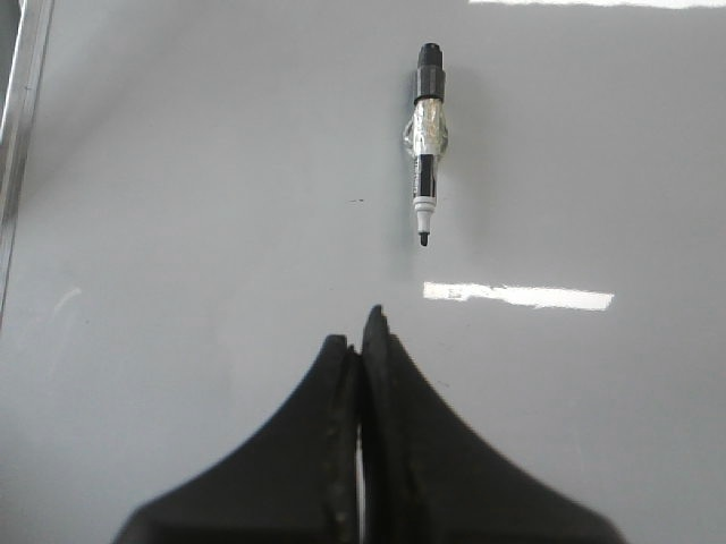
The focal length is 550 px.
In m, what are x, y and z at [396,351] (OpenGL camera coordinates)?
(0.007, -0.021, -0.114)

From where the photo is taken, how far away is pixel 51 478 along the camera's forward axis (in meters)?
0.35

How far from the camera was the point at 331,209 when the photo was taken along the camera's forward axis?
1.247 feet

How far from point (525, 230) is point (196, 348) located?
23.1 cm

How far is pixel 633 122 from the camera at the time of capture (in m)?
0.38

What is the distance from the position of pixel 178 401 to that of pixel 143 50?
25.0 cm

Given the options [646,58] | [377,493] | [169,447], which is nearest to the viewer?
[377,493]

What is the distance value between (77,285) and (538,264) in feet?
1.01

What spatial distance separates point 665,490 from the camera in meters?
0.34

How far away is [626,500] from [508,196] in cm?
20.1

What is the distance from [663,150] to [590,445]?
0.20 meters

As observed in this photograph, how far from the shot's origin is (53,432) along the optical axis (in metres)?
0.36

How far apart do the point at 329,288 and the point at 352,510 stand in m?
0.30

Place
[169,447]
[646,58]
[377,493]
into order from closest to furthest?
1. [377,493]
2. [169,447]
3. [646,58]

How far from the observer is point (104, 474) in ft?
1.16

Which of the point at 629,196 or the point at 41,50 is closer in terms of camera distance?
the point at 629,196

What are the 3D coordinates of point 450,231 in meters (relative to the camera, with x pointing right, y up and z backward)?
(0.059, 0.010, -0.374)

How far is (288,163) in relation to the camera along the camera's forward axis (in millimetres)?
387

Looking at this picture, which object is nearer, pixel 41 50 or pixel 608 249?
pixel 608 249

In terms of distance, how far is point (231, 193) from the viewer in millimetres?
385

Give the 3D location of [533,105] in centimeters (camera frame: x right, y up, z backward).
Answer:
(11.7, 9.7, -38.7)

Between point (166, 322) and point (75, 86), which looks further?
point (75, 86)

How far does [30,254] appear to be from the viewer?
1.255ft
